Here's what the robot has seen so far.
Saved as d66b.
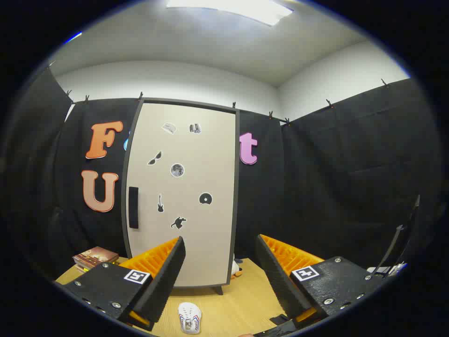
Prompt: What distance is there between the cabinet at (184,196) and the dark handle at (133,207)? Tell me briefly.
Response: Approximately 0.165 m.

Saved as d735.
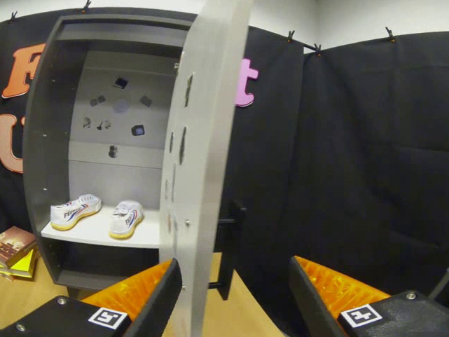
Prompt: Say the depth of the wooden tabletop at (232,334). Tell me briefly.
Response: It's 0.509 m away.

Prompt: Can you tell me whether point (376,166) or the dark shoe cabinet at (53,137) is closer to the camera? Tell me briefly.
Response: The dark shoe cabinet at (53,137) sits closer.

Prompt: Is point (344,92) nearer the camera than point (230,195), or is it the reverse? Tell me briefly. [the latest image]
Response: The nearer one is point (344,92).

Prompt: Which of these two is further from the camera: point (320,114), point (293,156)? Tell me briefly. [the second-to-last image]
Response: Looks like point (293,156).

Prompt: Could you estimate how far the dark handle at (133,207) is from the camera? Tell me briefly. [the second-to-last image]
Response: Looks like 0.386 m.

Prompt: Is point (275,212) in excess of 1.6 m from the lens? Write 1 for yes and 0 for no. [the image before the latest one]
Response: 0

